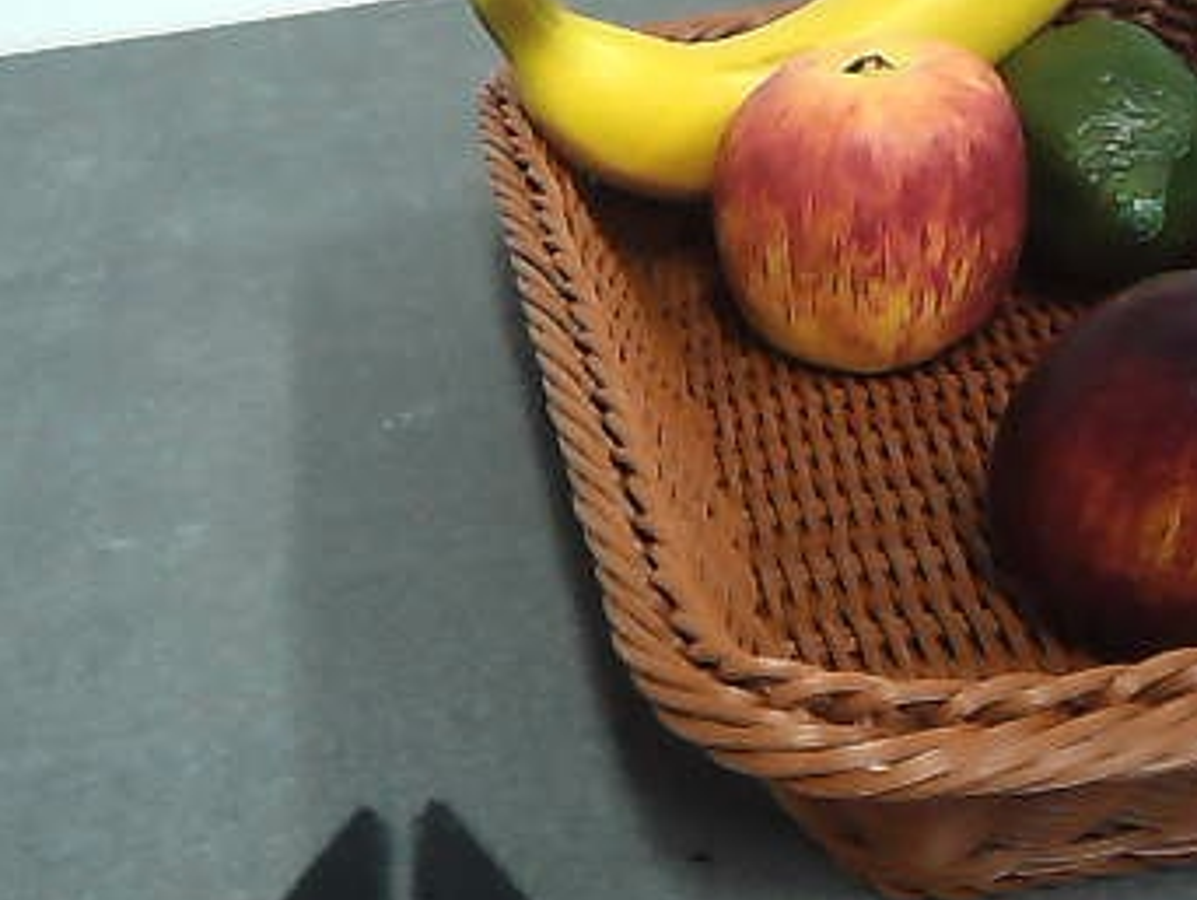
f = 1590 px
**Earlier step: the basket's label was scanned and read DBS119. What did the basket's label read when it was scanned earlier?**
DBS119

**Need to know the nearer one: the plum at column 1191, row 457 or the small green fruit at column 1118, row 145.**
plum

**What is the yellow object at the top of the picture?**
A banana

**Let's figure out how wide the red-and-yellow apple at column 869, row 201 is. I need it in m. Just the number.**
0.067

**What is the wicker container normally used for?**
It is normally used for holding or carrying things.

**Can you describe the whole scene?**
A brown woven basket sits on a grey surface with several fruits inside, including a yellow banana, a red-and-yellow apple, a green fruit and a dark red fruit. The dark tips of a gripper show at the bottom edge, and much of the left side is bare grey surface.

